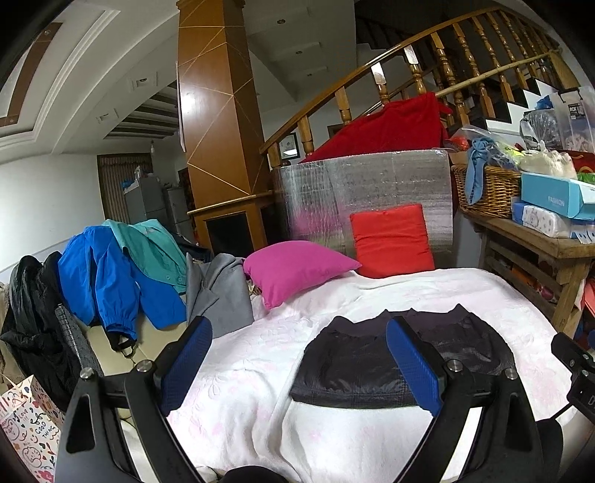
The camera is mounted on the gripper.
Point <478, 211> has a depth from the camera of 29.4 inches.
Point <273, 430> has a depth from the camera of 14.2 inches.
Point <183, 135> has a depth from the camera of 42.1 inches.
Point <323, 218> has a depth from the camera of 50.1 inches.
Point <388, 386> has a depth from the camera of 14.2 inches.
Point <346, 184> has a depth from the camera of 46.1 inches.
